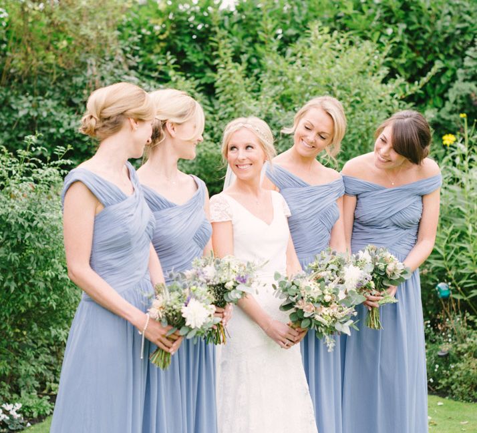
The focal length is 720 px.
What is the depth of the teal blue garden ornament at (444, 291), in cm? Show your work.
Edges: (442, 282), (442, 298)
Actual span ~ 16.7 cm
Span in pixels = 298 - 282 = 16 px
Depth = focal length * actual span / span in pixels = 720 * 16.7 / 16 = 751.5 cm
